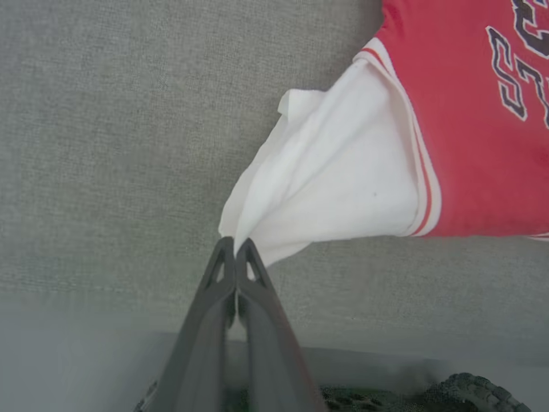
From this vantage point, how far off is the surface at (417,202)?
(A) 16.8 centimeters
(B) 37.5 centimeters
(C) 25.1 centimeters
(D) 11.2 centimeters

A

Compute the norm of the vector from the surface at (402,109) to the surface at (66,352).
(A) 16.4 centimeters
(B) 25.1 centimeters
(C) 10.8 centimeters

B

Is the surface at (409,250) farther from the camera than the surface at (402,109), or is it the other way around?
(A) the surface at (409,250)
(B) the surface at (402,109)

A

Range to the surface at (318,138)?
(A) 8.3 centimeters
(B) 15.2 centimeters

B

Which is nearer in depth, the surface at (356,41) or the surface at (7,254)?
(A) the surface at (356,41)
(B) the surface at (7,254)

B

Find the depth of the surface at (66,352).
(A) 15.4 centimeters
(B) 25.4 centimeters

A

What's the straight distance from the surface at (417,202) over to the surface at (7,254)?
(A) 24.1 centimeters
(B) 44.3 centimeters

A

